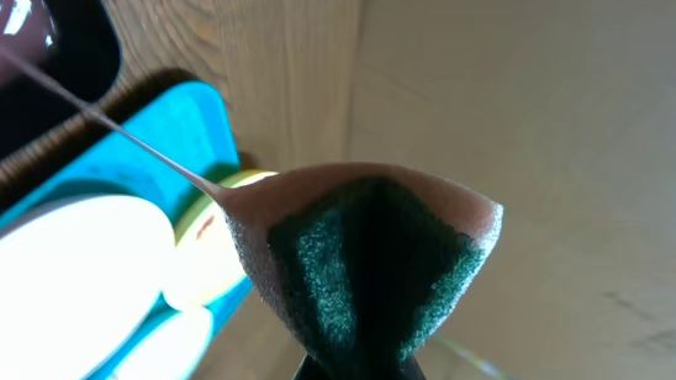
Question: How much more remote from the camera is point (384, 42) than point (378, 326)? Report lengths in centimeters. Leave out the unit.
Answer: 47.7

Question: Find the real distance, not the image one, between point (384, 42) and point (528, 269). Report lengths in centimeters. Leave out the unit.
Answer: 46.2

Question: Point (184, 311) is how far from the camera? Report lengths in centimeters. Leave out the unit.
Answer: 46.4

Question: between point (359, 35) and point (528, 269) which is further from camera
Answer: point (528, 269)

